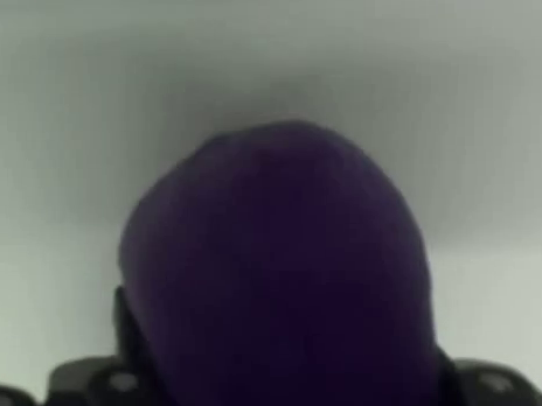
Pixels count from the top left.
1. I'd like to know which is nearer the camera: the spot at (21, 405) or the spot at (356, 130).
The spot at (21, 405).
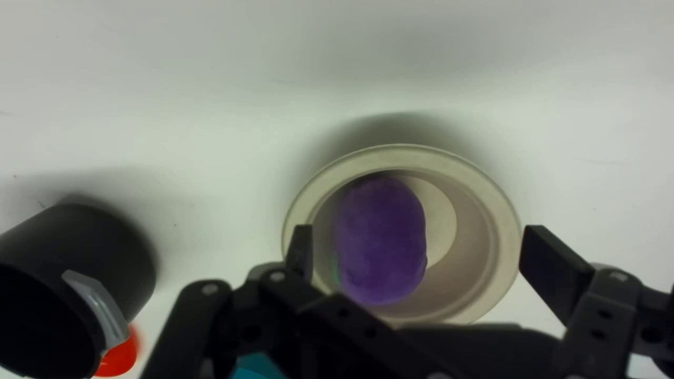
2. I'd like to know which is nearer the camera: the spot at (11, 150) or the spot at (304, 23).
The spot at (304, 23).
